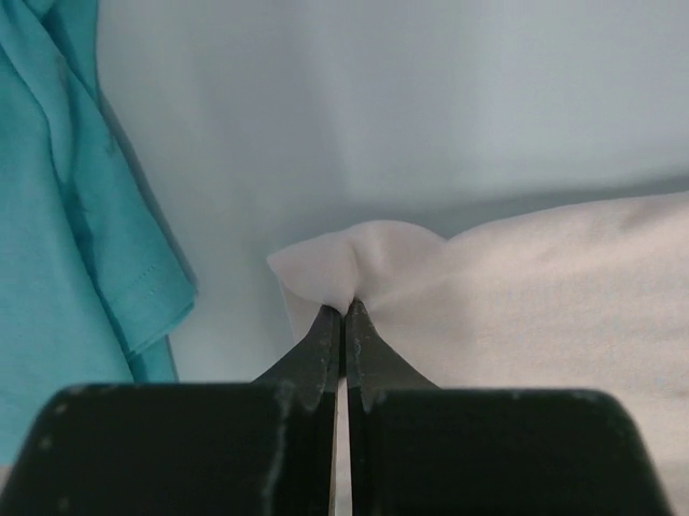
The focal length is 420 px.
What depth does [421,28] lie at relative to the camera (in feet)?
0.40

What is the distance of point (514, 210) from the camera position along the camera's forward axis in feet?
0.43

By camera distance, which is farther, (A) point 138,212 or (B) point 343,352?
(A) point 138,212

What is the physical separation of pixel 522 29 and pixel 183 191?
122mm

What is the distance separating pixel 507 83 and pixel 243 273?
110 mm

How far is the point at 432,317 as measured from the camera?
0.15 m

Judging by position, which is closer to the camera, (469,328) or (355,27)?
(355,27)

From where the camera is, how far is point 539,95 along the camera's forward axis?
120mm

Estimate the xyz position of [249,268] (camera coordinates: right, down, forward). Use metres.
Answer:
(-0.037, 0.003, 0.159)

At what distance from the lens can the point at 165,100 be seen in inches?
5.67

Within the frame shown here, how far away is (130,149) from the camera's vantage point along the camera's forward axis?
6.02 inches

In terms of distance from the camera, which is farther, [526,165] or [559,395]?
[526,165]

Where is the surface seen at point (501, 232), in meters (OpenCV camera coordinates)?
(0.048, -0.009, 0.131)

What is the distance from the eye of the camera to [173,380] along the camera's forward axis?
182 mm

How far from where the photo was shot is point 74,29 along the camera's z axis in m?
0.14

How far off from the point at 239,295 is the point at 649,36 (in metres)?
0.15

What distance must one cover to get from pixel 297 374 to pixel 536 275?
88 mm

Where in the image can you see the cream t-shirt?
[538, 280]
